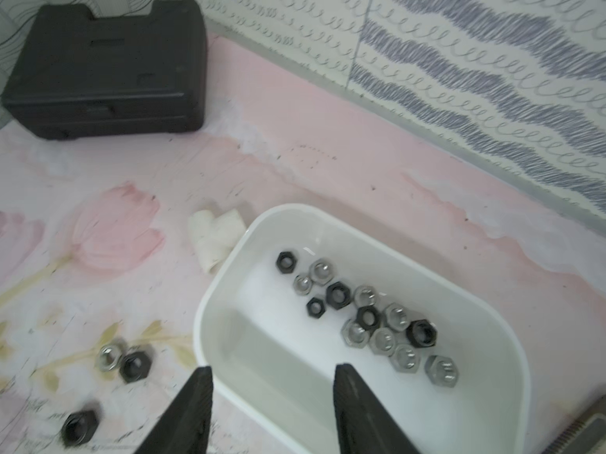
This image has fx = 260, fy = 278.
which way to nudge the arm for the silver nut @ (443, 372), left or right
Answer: Confirmed: right.
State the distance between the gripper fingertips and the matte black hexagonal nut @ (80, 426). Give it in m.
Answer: Around 0.258 m to the matte black hexagonal nut @ (80, 426).
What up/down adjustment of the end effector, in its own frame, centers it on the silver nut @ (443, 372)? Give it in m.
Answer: The gripper's vertical error to the silver nut @ (443, 372), expressed in its own frame, is 0.144 m down.
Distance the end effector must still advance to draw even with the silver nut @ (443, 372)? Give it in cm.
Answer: 11.3 cm from the fingertips.
